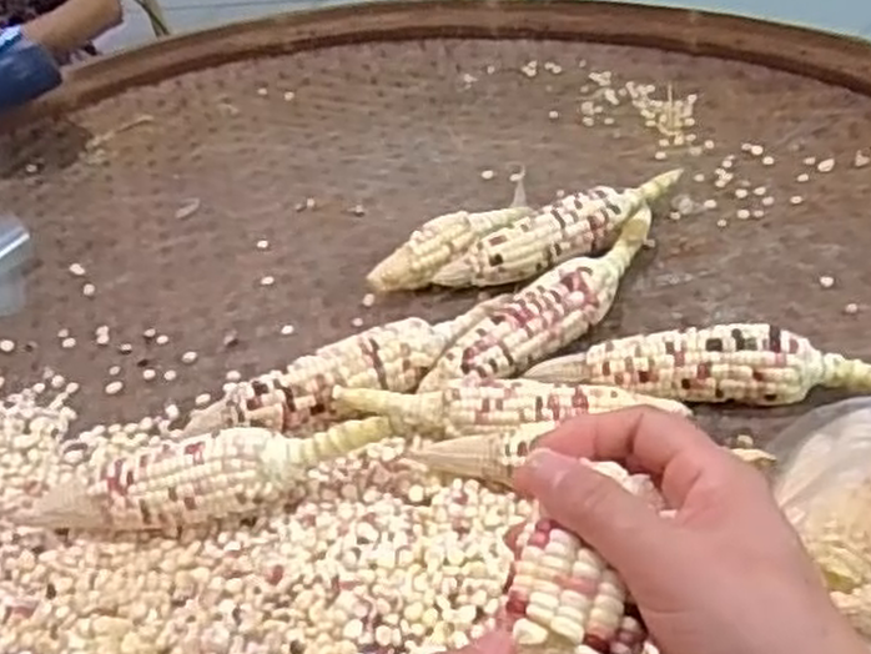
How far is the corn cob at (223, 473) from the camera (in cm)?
57.3
